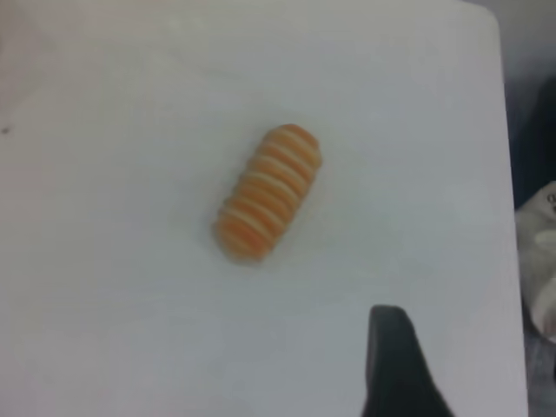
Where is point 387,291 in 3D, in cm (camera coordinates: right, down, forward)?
(10.6, 7.3, 49.1)

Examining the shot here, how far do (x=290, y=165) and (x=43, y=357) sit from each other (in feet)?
0.844

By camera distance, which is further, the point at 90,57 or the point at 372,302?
the point at 90,57

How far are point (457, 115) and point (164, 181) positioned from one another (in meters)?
0.333

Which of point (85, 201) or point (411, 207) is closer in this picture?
point (85, 201)

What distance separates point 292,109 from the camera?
0.557 m

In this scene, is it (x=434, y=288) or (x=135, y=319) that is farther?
(x=434, y=288)

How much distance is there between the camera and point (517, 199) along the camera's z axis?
711 millimetres

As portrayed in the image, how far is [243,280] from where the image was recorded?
0.470 meters

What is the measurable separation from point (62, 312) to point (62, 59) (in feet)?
0.842

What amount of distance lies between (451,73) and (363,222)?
0.233m

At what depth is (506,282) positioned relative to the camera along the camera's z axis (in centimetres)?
51.8

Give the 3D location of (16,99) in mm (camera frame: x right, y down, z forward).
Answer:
(-241, -107, 502)

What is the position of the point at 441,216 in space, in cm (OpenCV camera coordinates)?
(17.0, 0.4, 53.6)

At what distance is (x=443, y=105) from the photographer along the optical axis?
23.47 inches

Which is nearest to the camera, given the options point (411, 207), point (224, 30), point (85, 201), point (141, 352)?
point (141, 352)

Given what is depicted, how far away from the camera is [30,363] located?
1.349 feet

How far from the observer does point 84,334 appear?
42.7 centimetres

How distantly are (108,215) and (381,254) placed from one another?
0.255m

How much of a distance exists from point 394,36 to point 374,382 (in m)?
0.599

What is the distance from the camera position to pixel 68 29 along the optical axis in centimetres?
54.7

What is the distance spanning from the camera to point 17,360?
0.410 metres

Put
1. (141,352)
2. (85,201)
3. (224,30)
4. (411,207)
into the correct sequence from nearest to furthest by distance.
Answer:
1. (141,352)
2. (85,201)
3. (411,207)
4. (224,30)
